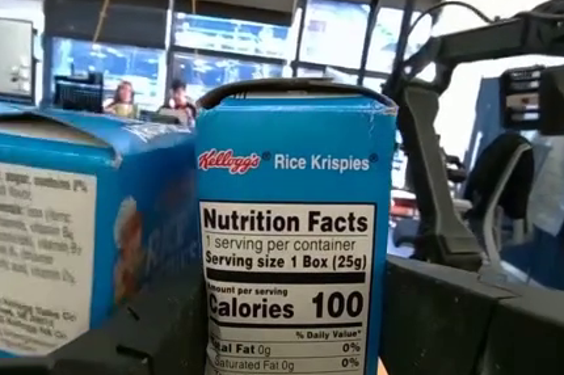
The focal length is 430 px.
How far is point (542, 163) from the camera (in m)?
3.092
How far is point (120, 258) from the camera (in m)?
0.085
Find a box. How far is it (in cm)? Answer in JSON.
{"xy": [295, 138], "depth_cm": 8.1}
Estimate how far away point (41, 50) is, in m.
4.284
